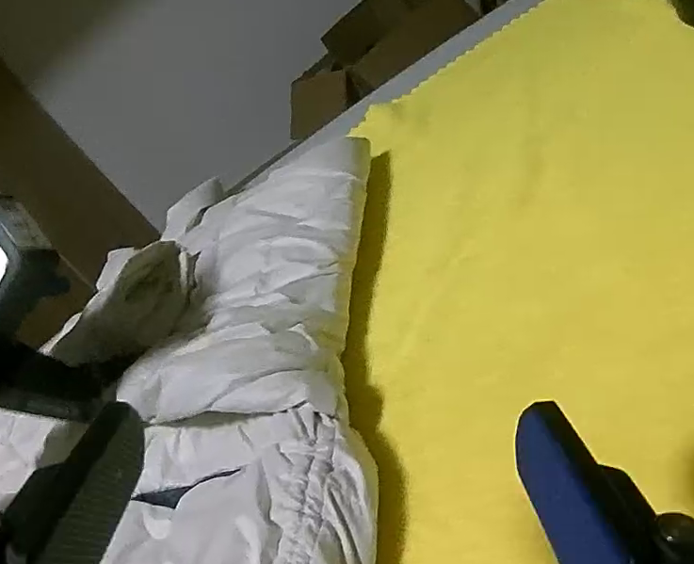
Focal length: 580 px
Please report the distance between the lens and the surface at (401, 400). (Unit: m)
0.296

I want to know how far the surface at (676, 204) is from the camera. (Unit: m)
0.260

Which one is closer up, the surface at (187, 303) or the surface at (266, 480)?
surface at (266, 480)

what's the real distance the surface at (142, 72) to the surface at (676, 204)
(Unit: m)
1.842

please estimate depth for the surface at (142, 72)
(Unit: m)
1.758

